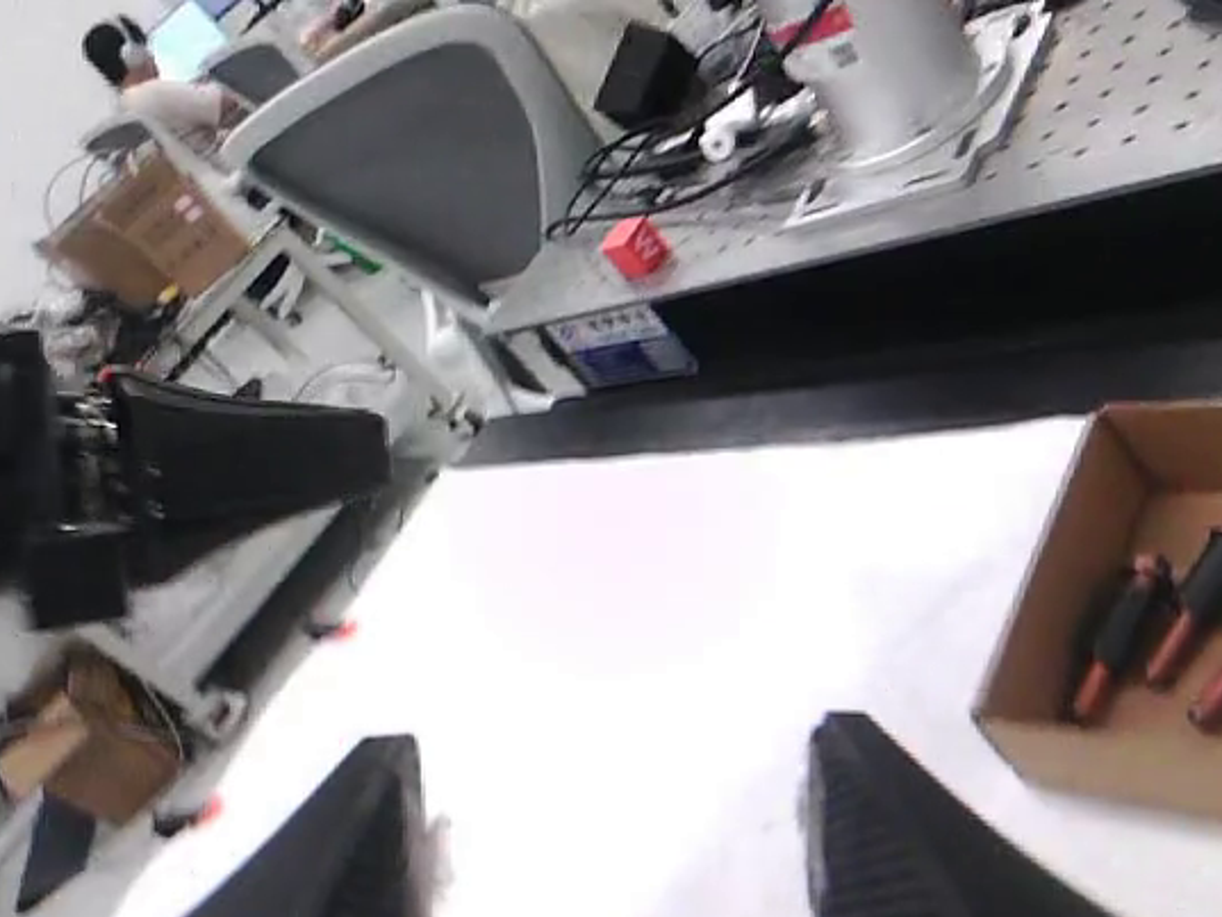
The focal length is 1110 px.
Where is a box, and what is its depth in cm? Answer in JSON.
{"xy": [1138, 761], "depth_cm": 35.1}
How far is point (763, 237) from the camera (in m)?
0.716
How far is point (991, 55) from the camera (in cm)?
67.0
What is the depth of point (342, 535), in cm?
276.0
